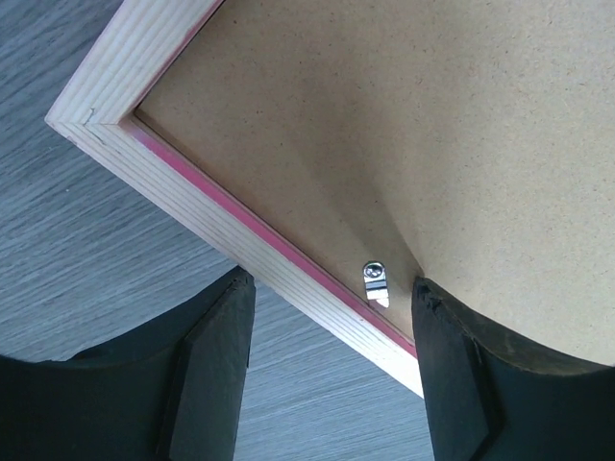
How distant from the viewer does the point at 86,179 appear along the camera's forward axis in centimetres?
14.7

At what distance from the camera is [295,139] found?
132 mm

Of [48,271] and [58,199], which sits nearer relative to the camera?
[58,199]

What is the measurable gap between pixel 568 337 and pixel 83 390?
7.54 inches

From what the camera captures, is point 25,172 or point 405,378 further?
point 405,378

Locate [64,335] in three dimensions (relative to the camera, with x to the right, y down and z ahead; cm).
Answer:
(-10.9, 4.8, 19.7)

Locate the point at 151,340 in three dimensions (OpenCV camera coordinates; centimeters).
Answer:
(-3.1, 2.2, 8.7)

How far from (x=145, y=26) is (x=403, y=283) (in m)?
0.121

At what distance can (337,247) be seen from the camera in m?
0.155

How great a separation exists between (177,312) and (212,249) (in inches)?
2.26

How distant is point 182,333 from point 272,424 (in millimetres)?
166

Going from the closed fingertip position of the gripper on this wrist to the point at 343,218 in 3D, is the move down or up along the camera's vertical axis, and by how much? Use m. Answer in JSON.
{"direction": "up", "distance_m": 0.023}

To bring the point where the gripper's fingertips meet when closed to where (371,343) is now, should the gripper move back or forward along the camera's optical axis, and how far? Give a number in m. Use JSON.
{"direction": "forward", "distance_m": 0.025}

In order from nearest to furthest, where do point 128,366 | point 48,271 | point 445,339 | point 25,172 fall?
point 128,366, point 445,339, point 25,172, point 48,271

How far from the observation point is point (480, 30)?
0.107 meters

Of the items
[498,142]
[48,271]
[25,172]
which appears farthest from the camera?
[48,271]

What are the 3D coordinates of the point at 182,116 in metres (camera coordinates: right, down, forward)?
(-0.038, -0.035, 0.131)

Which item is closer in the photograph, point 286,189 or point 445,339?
point 445,339

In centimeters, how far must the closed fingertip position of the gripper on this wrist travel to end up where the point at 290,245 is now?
2.2

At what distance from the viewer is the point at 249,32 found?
0.375 ft

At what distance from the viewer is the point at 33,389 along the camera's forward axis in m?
0.047

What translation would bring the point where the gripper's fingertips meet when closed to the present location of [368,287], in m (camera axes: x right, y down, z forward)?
(0.014, 0.004, 0.015)

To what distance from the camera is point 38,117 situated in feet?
0.442

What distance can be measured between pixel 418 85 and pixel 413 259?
0.066m

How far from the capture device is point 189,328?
93 millimetres

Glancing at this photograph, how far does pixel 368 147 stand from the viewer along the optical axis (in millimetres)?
131

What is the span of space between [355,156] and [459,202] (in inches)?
1.59
